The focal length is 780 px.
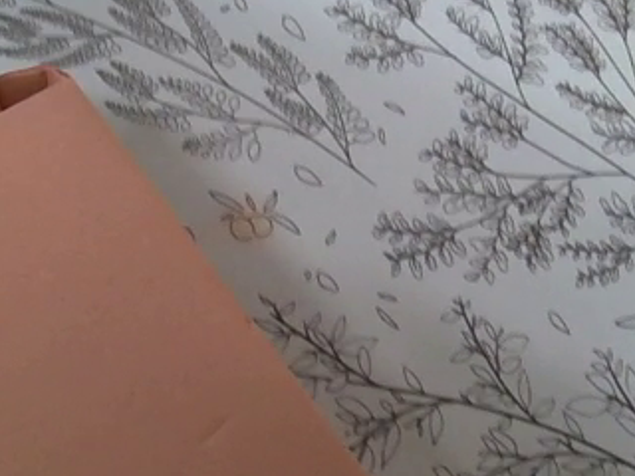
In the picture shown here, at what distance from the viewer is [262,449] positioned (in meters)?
0.101

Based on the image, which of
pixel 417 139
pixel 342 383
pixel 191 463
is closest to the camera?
pixel 191 463

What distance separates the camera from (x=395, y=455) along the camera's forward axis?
0.148 meters

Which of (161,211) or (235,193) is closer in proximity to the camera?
(161,211)

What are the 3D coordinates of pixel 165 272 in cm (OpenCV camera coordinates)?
(-2.2, 0.5, 10.9)

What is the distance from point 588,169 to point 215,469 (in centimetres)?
12.2

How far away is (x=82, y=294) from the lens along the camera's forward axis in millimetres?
105

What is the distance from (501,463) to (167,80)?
0.104 m

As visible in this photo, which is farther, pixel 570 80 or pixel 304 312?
pixel 570 80

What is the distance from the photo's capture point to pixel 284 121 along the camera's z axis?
169mm

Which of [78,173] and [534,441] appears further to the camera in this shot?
[534,441]

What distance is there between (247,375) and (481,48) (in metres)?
0.116

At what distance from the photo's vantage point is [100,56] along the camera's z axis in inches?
6.49

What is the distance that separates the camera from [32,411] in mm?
97

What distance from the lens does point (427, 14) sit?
7.45 inches

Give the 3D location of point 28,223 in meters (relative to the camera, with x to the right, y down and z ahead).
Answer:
(-0.041, -0.002, 0.108)

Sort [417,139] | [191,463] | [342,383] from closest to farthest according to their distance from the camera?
[191,463], [342,383], [417,139]

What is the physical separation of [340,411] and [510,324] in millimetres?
42

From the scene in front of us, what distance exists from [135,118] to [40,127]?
0.158 feet

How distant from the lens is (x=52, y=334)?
10.2 centimetres

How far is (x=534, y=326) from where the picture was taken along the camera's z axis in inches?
6.52

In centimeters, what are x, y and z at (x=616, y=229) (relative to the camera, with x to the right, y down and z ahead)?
(6.6, -0.2, 17.9)

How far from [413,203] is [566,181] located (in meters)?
0.037
